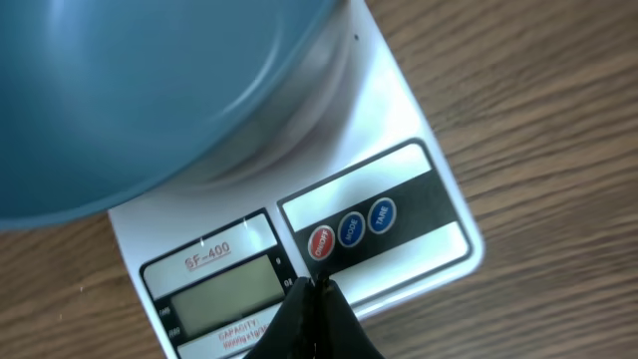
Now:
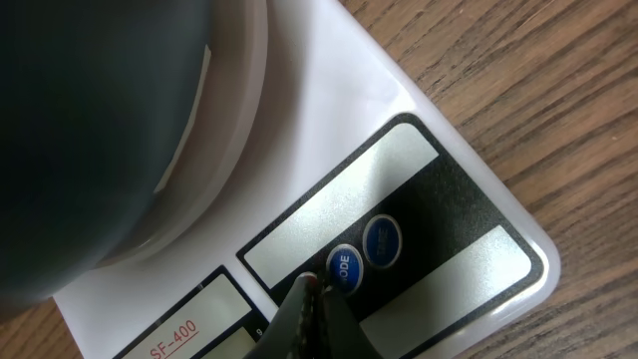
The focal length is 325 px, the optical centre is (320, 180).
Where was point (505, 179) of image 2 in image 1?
[466, 197]
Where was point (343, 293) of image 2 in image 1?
[346, 245]
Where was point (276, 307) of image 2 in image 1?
[296, 245]
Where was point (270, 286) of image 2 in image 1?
[295, 230]
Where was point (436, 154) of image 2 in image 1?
[429, 168]
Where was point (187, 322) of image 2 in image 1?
[224, 243]
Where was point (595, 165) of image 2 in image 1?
[515, 202]
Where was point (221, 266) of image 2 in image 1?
[263, 208]
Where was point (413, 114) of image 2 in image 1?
[423, 140]
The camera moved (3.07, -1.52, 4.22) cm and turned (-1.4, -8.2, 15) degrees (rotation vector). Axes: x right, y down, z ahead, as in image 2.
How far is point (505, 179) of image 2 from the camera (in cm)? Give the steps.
In image 1: (466, 197)
Lens distortion: small
With the camera's turn undone = (466, 197) rotated by (1.4, 8.2, -15) degrees = (524, 142)
Shift in y = 142 - 179 = -37 px
Pixels from centre = 142 - 180 = -38 px
Depth = (focal length * move down - pixels from centre * move ahead) / shift = (325 * (-1.52) - (-38) * 4.22) / (-37) = (-494 - (-160.36)) / (-37) = -333.64 / (-37) = 9.0 cm
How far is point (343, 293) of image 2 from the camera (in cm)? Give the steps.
In image 1: (346, 245)
Lens distortion: small
With the camera's turn undone = (346, 245) rotated by (1.4, 8.2, -15) degrees = (408, 223)
Shift in y = 223 - 293 = -70 px
Pixels from centre = 223 - 180 = 43 px
Depth = (focal length * move down - pixels from centre * move ahead) / shift = (325 * (-1.52) - 43 * 4.22) / (-70) = (-494 - 181.46) / (-70) = -675.46 / (-70) = 9.6 cm
